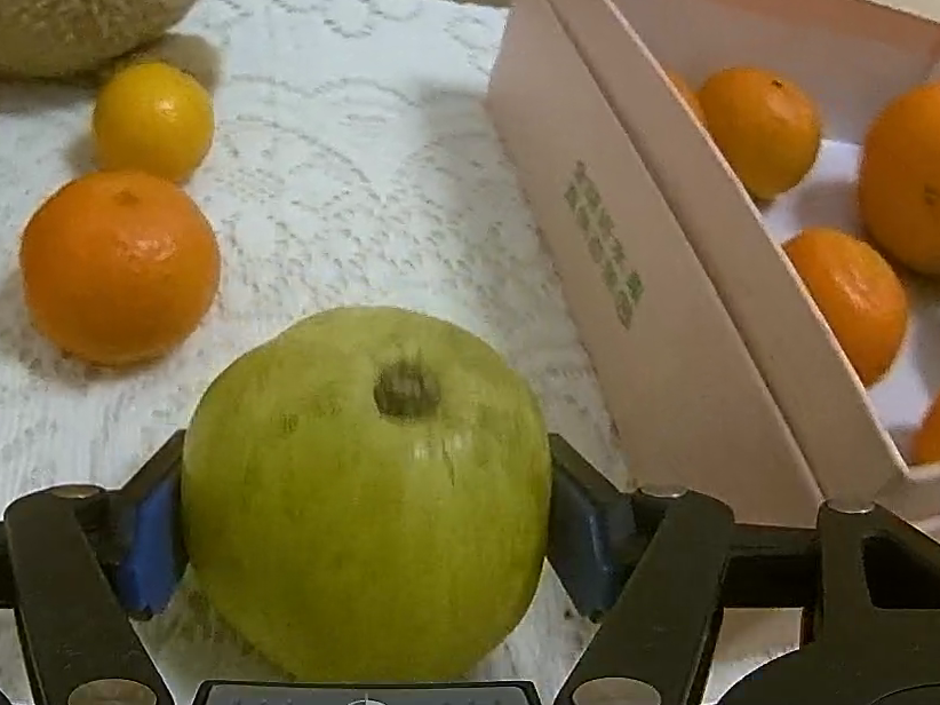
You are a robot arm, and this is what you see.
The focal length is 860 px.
Question: If the arm reached for the image centre instead of the pale pink cardboard box at x=732, y=390, which way would it be off from the pale pink cardboard box at x=732, y=390, right or left?
Answer: Left.

Question: To centre the pale pink cardboard box at x=732, y=390 in the shot, which way should the camera pan, left or right?
Answer: Right.

